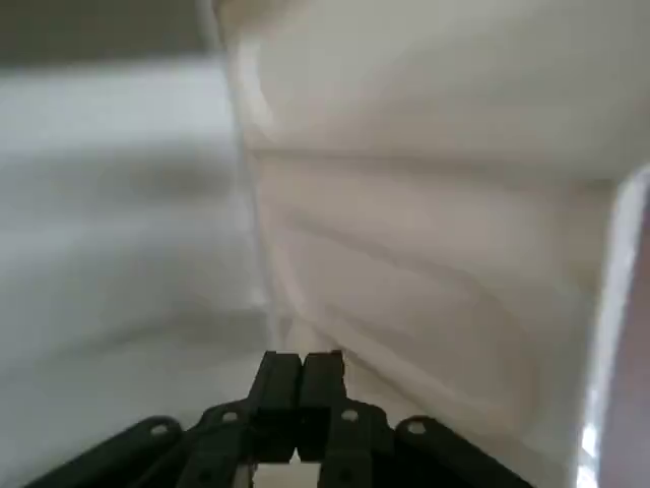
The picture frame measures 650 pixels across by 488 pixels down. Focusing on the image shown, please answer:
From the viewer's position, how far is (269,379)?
11.6cm

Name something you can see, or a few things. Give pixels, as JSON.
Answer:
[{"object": "ribbed inner wall", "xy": [427, 254]}]
